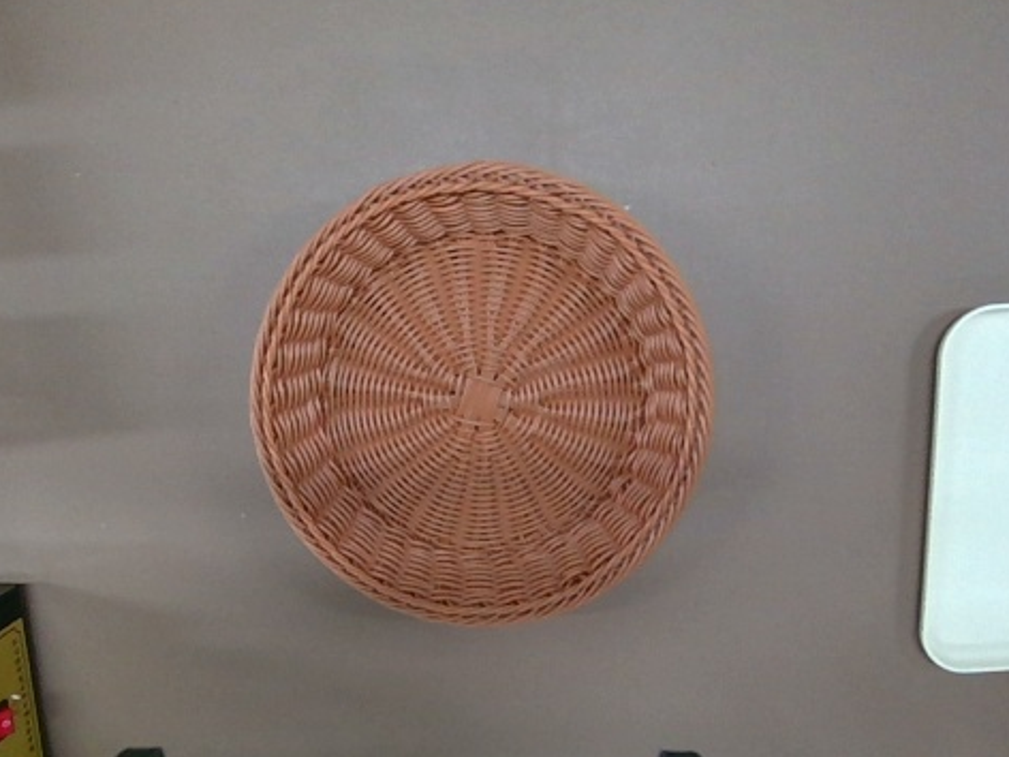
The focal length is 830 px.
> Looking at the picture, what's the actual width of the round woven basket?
It's about 11.3 inches across.
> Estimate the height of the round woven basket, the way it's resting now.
I'd say 2.4 inches.
